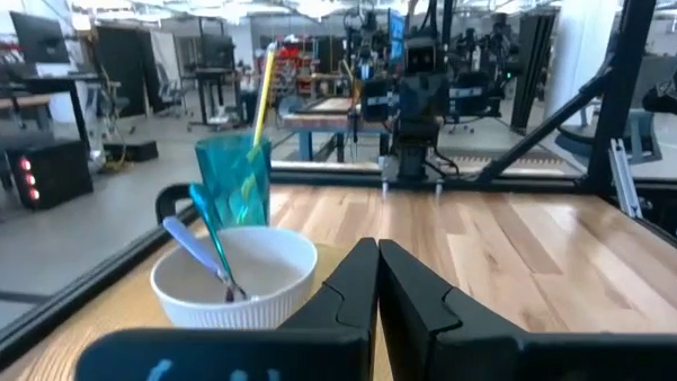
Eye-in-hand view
[request] which of point [589, 7] and point [215, 106] does the camera see from farther away
[reply] point [215, 106]
[request] does point [321, 251] sit closer to the lens than point [67, 72] does
Return a boolean.
[reply] True
[request] So is point [98, 173] further from the camera than 800cm, would you say? Return a boolean.
[reply] False
[request] Does point [71, 201] sit beyond the 800cm mark from the camera? Return a boolean.
[reply] False
[request] Checking: how far is point [18, 362] from my camera right now, in centimeters? Leave out the unit.
[reply] 33
